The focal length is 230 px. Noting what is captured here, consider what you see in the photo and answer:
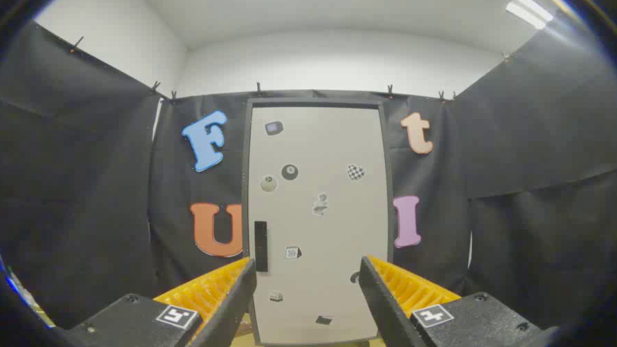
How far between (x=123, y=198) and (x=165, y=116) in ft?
2.19

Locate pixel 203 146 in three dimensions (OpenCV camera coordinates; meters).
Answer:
(-0.607, -0.184, 1.207)

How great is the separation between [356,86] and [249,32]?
4.582 ft

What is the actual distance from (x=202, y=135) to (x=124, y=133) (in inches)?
19.39

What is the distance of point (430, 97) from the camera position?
52.76 inches

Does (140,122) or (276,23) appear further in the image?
(276,23)

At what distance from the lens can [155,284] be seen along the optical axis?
94.4cm

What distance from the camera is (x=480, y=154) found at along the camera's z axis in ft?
3.01

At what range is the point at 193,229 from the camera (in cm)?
110.5

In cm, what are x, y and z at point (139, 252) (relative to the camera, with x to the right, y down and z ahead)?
(-93.6, 49.9, 92.0)

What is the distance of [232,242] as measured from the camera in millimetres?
1090

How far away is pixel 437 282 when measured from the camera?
3.590 feet

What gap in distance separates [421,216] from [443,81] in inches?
57.55

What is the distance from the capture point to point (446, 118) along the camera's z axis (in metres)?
1.20

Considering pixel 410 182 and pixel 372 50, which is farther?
pixel 372 50

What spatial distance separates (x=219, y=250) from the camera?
1.08m

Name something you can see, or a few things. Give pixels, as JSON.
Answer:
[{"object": "dark vertical handle", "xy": [260, 246]}, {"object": "shoe cabinet door", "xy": [330, 245]}]
